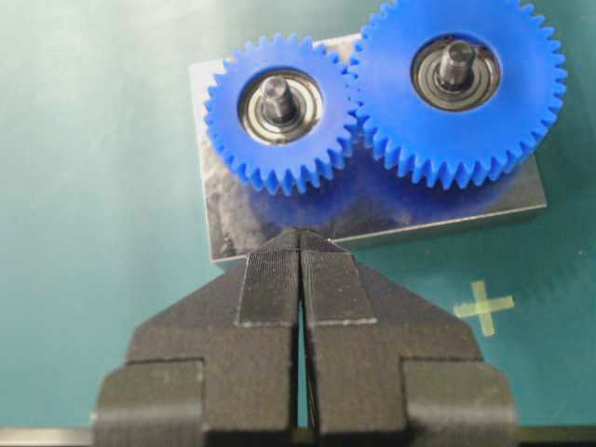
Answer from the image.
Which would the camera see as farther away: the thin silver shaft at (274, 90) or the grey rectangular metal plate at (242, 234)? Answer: grey rectangular metal plate
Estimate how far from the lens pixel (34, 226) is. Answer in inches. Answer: 12.2
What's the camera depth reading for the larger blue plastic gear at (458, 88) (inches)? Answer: 9.1
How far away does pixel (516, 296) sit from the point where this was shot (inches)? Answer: 10.7
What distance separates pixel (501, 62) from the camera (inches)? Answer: 9.1
